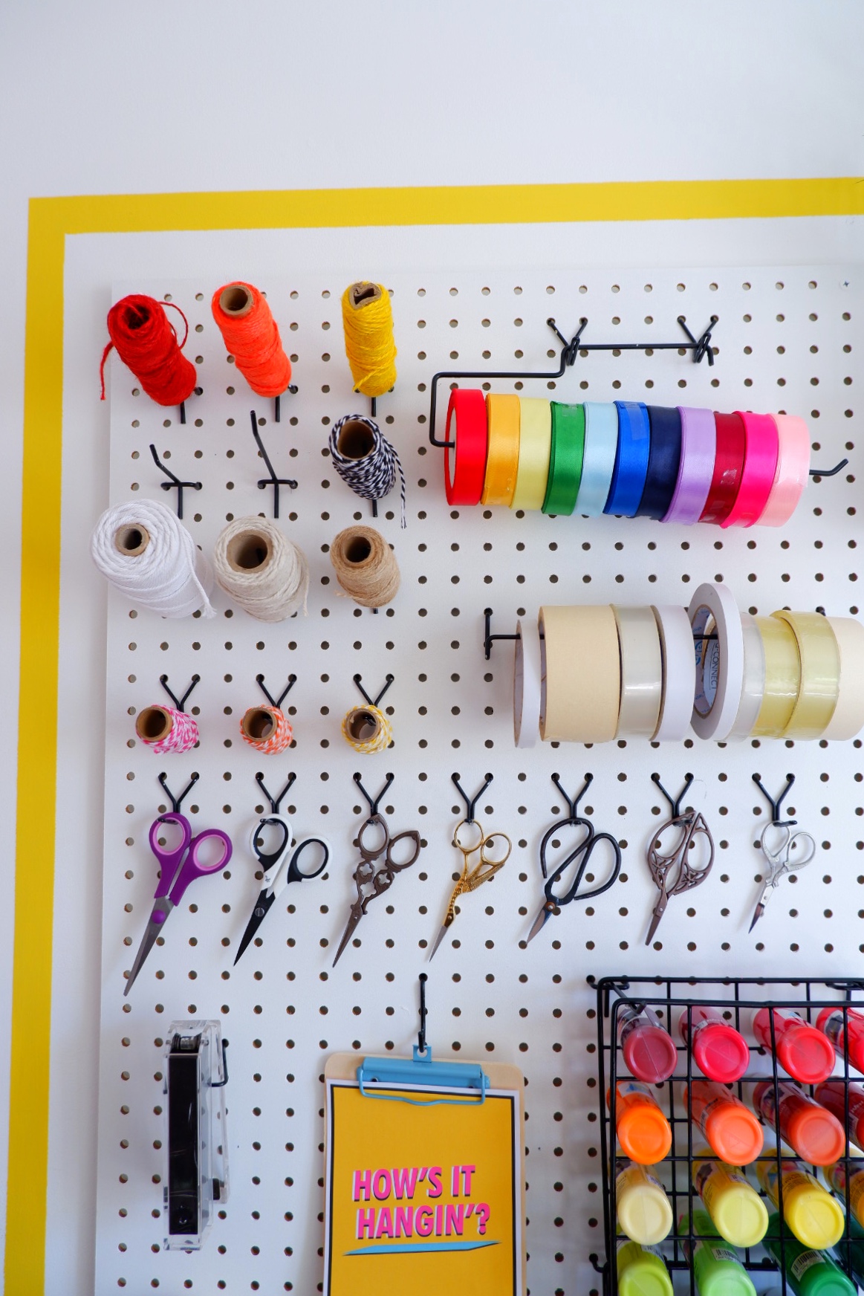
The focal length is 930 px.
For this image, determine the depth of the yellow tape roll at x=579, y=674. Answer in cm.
64.8 cm.

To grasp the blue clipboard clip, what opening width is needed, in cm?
10.3 cm.

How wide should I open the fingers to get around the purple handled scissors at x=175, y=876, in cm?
5.8 cm.

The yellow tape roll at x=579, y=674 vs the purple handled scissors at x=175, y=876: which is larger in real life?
The purple handled scissors.

